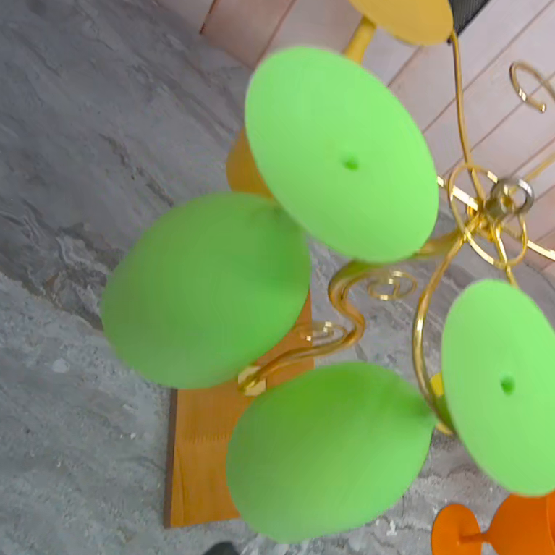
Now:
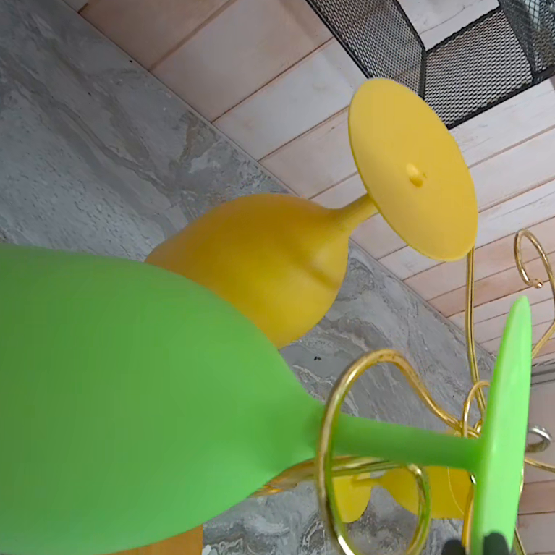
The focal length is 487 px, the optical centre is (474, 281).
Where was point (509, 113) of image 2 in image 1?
[553, 29]
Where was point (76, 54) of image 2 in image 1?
[199, 59]
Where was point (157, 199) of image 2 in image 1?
hidden
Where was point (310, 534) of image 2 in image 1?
hidden
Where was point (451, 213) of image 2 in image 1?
[425, 19]
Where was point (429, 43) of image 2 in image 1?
out of view
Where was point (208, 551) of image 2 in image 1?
hidden
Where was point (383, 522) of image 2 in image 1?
hidden
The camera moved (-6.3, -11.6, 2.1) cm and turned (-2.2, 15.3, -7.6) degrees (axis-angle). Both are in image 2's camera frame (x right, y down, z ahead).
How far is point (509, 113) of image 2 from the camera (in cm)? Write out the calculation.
Same point in image 1: (553, 29)
Lens distortion: small, but non-square pixels can throw off triangulation
Depth by eye: about 54.8 cm
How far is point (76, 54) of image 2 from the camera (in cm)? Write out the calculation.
Same point in image 1: (199, 59)
Lens distortion: small, but non-square pixels can throw off triangulation
Depth by eye: about 41.2 cm
